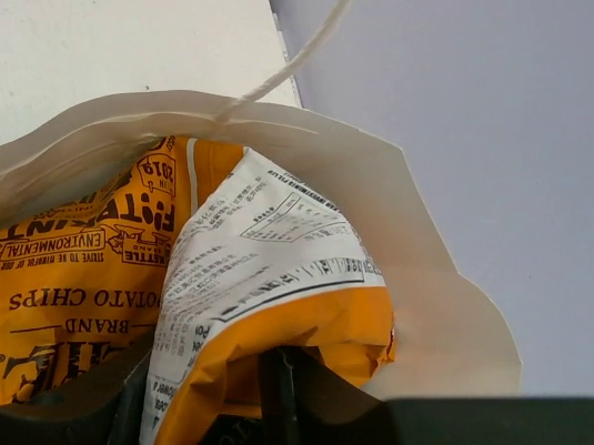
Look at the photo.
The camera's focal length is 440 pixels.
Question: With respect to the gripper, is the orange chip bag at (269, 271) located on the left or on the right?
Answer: Right

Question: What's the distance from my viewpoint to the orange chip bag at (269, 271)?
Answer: 103 mm

